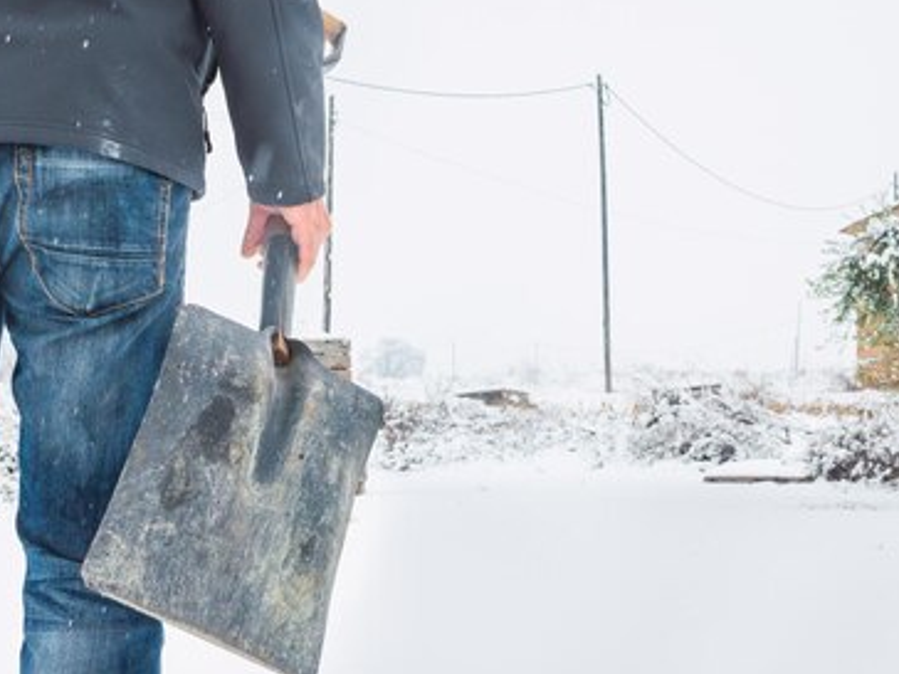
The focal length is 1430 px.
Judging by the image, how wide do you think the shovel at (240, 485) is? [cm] Roughly 23.9 centimetres.
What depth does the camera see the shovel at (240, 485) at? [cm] Roughly 152.3 centimetres.
